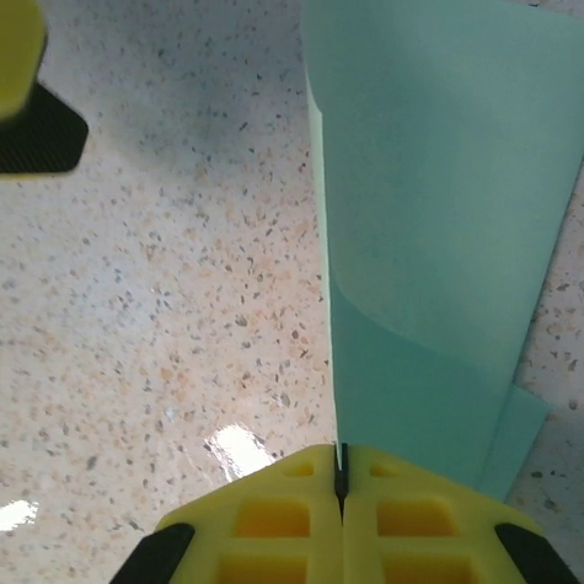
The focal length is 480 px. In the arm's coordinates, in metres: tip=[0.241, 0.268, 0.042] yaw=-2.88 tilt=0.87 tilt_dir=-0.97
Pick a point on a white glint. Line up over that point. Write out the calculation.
White glint: at (237, 448)
Going straight down, the gripper lands at: (394, 471)
Gap right in the image ≈ -0.049 m
Gap up in the image ≈ 0.007 m
Image right, in the arm's axes = (cos(yaw), sin(yaw)) = (cos(-2.88), sin(-2.88)) = (-0.966, -0.259)
Image up, in the arm's axes = (-sin(yaw), cos(yaw)) = (0.259, -0.966)
Move = gap right × image right + gap up × image up = -0.049 × (-0.966, -0.259) + 0.007 × (0.259, -0.966) = (0.049, 0.006) m
Target = tip + move = (0.241, 0.268) + (0.049, 0.006) = (0.290, 0.274) m
Length of the move = √(0.049² + 0.006²) = 0.049 m
Lined up already (within 0.02 m)? 0.049 ≥ 0.02, so no
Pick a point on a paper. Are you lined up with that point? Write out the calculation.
Paper: at (455, 101)
Going straight down, the gripper lands at: (394, 471)
Gap right in the image ≈ 0.027 m
Gap up in the image ≈ 0.107 m
Image right, in the arm's axes = (cos(yaw), sin(yaw)) = (cos(-2.88), sin(-2.88)) = (-0.966, -0.259)
Image up, in the arm's axes = (-sin(yaw), cos(yaw)) = (0.259, -0.966)
Move = gap right × image right + gap up × image up = 0.027 × (-0.966, -0.259) + 0.107 × (0.259, -0.966) = (0.002, -0.110) m
Target = tip + move = (0.241, 0.268) + (0.002, -0.110) = (0.243, 0.158) m
Length of the move = √(0.002² + (-0.110)²) = 0.110 m
Lined up (within 0.02 m)? 0.110 ≥ 0.02, so no
